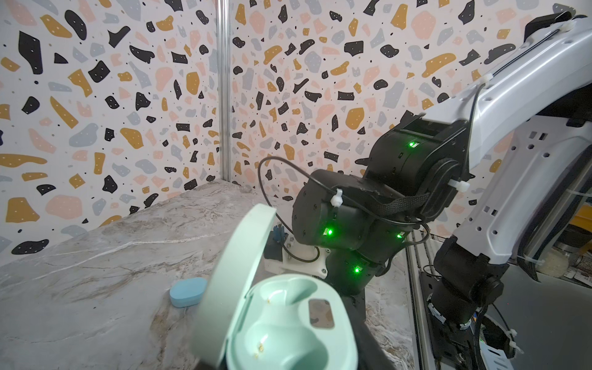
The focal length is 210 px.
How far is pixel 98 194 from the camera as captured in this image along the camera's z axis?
50.4cm

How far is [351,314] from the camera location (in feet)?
0.257

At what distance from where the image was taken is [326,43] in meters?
0.610

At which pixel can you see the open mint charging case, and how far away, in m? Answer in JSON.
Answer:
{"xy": [287, 320], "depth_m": 0.071}

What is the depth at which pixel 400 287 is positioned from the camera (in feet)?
1.496

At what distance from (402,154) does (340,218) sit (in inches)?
3.58

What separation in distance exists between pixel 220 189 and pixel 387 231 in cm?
66.7

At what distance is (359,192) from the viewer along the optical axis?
186 mm

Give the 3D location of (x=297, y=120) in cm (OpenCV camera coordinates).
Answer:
(1.7, -23.5, 71.6)

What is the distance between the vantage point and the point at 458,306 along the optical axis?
36.0 centimetres

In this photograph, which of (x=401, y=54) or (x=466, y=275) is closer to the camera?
(x=466, y=275)

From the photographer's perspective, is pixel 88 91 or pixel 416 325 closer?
pixel 416 325

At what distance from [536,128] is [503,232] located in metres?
0.140

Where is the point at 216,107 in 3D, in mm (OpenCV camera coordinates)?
(-281, -296, 768)

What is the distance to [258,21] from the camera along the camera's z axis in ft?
2.158

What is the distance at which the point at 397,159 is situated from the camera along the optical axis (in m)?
0.210

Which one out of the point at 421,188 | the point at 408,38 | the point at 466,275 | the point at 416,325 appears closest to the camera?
the point at 421,188

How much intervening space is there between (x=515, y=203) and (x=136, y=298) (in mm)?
610
